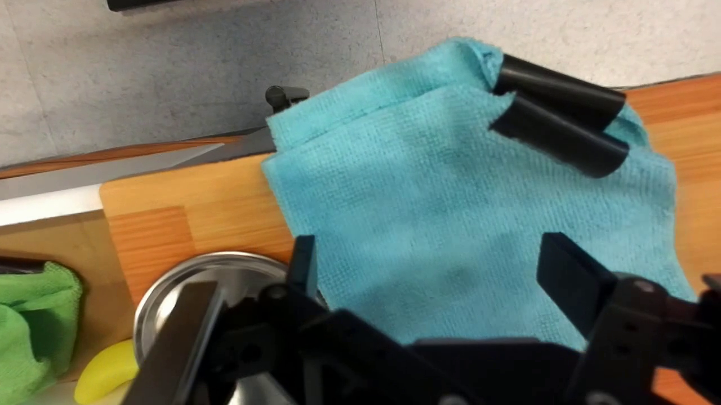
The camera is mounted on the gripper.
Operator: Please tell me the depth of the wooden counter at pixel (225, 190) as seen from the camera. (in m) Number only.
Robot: 0.202
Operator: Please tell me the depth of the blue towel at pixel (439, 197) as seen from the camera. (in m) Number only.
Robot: 0.204
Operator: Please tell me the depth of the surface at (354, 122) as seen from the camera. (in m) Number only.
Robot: 0.197
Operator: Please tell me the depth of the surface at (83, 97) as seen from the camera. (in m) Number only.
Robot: 0.742
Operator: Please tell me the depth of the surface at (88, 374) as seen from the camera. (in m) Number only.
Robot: 0.306
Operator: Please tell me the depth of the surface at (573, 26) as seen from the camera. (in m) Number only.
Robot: 0.724
